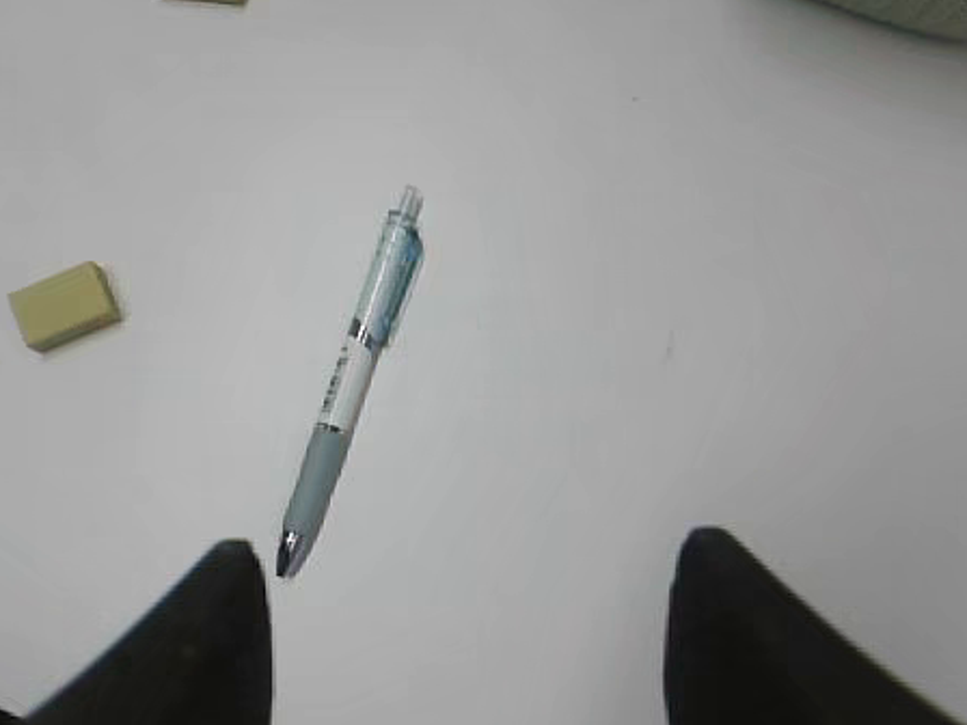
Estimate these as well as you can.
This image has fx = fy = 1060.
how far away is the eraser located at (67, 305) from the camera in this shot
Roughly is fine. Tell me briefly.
Somewhere near 15 inches.
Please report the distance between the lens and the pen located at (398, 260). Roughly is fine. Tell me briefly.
Close to 15 inches.
